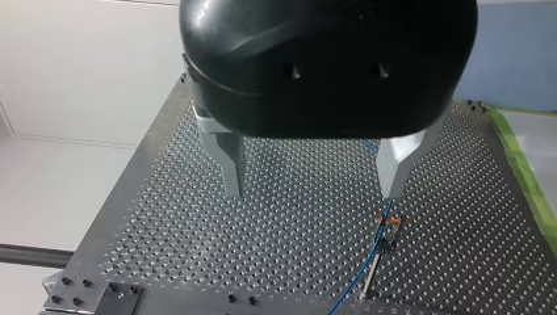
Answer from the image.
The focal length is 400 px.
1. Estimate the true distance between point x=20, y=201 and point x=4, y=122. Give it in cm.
60.7 cm.
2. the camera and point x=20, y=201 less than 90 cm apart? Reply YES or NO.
NO.
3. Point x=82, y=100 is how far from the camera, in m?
1.742 m.
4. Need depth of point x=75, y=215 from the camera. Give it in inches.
62.1 in.
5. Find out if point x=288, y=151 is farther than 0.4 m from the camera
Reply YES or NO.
YES.
